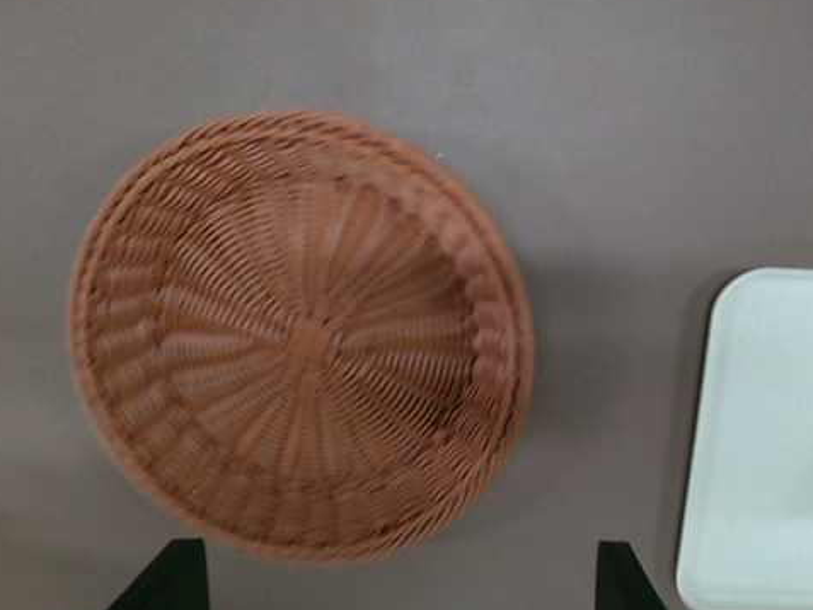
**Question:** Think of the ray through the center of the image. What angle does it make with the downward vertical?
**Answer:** 14°

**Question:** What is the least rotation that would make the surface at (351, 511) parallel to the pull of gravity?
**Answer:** 38°

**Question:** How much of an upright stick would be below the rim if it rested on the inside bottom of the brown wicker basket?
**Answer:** 5.0 centimeters

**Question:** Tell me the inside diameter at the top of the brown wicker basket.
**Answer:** 27.3 centimeters

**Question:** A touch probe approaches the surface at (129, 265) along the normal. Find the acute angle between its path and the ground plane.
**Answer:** 32°

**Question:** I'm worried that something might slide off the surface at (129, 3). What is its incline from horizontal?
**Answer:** 0°

